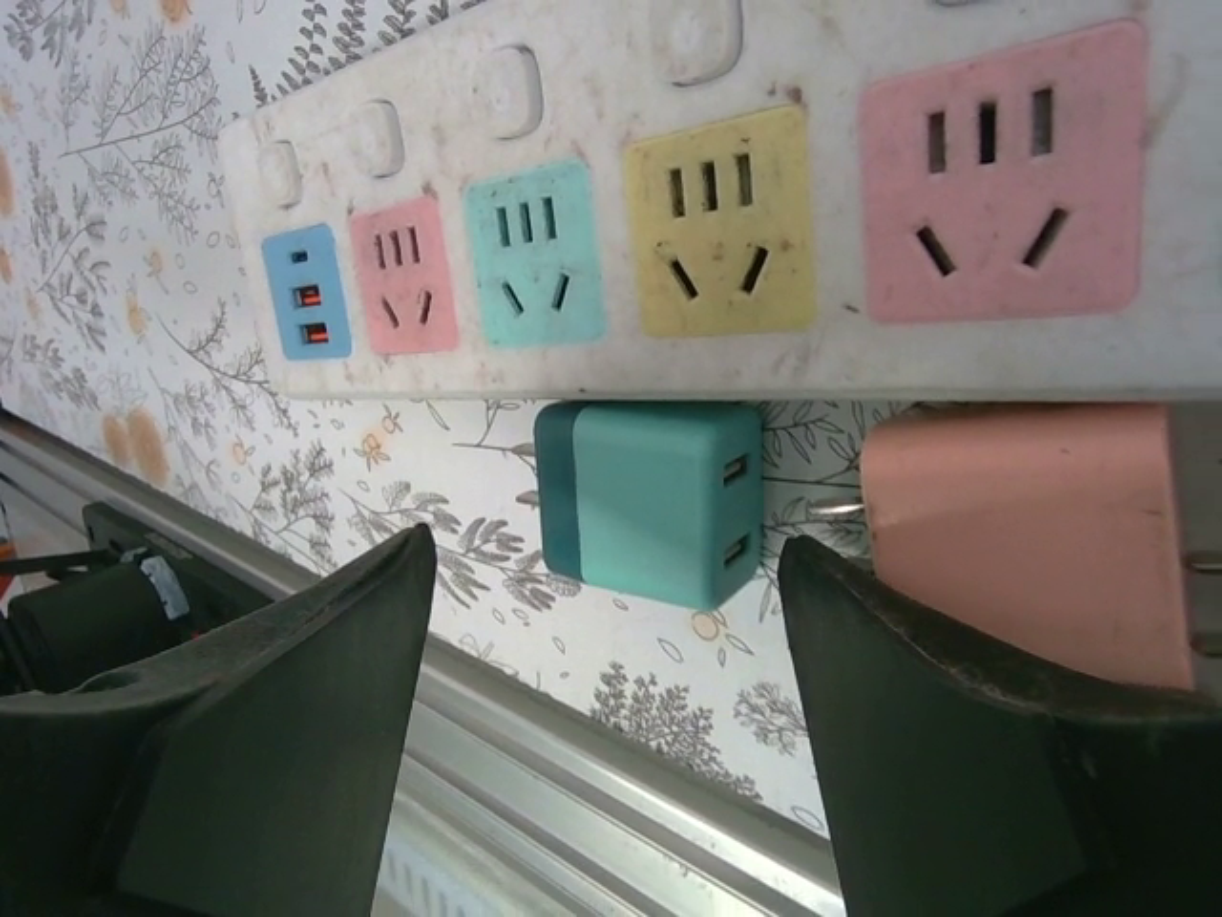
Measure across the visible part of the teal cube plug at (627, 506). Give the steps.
Physical size ≈ 4.9 cm
Edges: (539, 506), (762, 506)
Size in the image = 762 - 539 = 223 px
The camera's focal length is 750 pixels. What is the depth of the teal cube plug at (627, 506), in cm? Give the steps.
Depth = focal length × physical size / size in the image = 750 × 4.9 / 223 = 16.5 cm
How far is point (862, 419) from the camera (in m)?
0.148
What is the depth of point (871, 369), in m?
0.114
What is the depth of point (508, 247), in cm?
15.2
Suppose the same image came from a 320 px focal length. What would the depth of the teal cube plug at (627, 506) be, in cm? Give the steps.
Depth = focal length × physical size / size in the image = 320 × 4.9 / 223 = 7.0 cm
